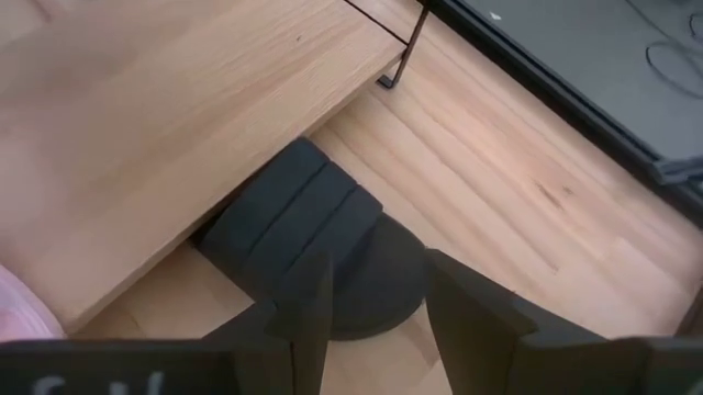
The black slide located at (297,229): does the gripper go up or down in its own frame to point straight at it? For pointing at the black slide located at (297,229), the required vertical shift in the gripper's own frame is down.
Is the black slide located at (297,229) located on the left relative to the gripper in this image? Yes.
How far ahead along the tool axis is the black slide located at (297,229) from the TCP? Measured along the approach axis, the fingertips are short of the black slide located at (297,229) by 9.2 centimetres.
